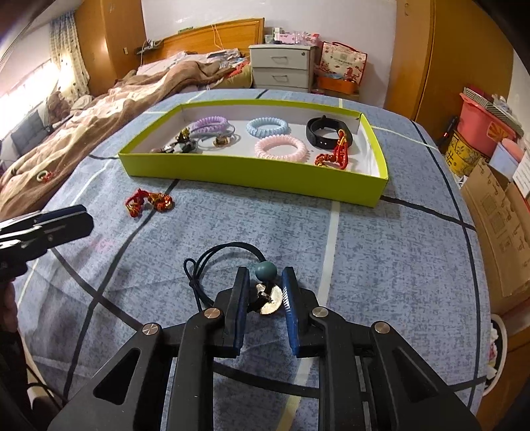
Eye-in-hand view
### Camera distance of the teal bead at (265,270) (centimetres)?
Around 11.7 centimetres.

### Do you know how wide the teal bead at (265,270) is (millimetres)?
Somewhere near 13 millimetres.

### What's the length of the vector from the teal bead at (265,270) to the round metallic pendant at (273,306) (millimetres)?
approx 22 millimetres

